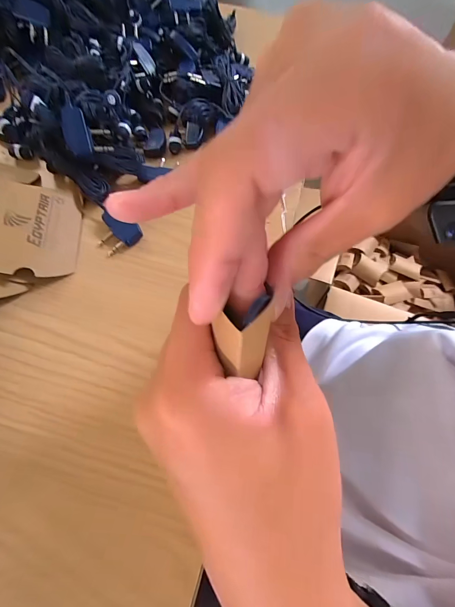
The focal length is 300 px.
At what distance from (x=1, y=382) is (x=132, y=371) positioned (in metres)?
0.08

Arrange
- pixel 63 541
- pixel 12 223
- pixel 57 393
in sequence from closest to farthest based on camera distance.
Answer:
pixel 63 541, pixel 57 393, pixel 12 223

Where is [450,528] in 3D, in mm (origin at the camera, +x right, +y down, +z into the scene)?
(170, 171, 230)

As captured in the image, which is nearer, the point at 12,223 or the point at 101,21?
the point at 12,223

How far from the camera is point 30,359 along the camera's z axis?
0.19 metres

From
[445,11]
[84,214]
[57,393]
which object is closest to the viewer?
[57,393]

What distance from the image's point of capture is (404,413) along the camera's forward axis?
0.904 feet

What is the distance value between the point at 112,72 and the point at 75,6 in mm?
91

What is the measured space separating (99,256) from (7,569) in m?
0.18

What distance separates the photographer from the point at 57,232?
0.742 ft

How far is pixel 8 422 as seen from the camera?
169 millimetres

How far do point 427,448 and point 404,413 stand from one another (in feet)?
0.10

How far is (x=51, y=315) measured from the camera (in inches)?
7.90

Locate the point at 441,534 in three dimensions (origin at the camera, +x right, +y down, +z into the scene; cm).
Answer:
(16.4, 17.8, 23.2)

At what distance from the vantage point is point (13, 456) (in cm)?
16.0

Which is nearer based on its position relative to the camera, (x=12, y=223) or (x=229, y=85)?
(x=12, y=223)

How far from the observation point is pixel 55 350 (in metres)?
0.19

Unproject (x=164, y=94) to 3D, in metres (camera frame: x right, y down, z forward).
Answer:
(-0.063, -0.209, 0.303)

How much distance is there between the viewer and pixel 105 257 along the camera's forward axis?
22.7cm

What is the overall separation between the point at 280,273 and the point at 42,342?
16.2cm

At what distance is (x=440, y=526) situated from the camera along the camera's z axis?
9.19 inches

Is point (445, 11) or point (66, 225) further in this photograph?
point (445, 11)

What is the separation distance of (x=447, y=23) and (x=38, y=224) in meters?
1.50
